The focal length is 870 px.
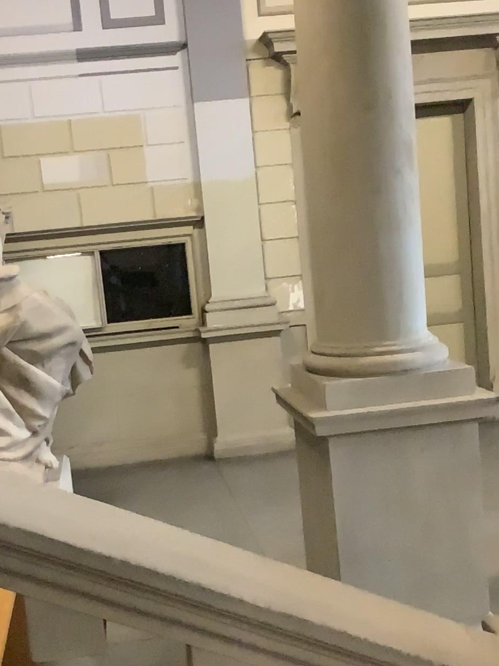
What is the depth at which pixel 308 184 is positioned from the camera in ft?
13.4

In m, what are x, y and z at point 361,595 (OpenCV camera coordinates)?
(0.21, 0.49, 1.63)

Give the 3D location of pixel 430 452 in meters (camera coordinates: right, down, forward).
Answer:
(0.85, 0.56, 4.12)

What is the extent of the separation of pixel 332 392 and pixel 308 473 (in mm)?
396

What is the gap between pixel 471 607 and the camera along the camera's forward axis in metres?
4.25

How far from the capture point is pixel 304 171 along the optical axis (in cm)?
407

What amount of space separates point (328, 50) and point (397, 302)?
3.93ft

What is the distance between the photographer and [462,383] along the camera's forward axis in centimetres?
412

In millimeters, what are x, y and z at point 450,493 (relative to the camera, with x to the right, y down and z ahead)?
(952, 762, 4169)

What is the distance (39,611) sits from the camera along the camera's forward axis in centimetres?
145

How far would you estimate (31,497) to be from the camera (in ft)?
4.91

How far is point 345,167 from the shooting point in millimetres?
4054

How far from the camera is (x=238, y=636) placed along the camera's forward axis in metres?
1.49

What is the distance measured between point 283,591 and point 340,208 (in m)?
2.79

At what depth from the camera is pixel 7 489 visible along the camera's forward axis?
4.90ft

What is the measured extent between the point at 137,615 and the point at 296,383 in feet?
8.70
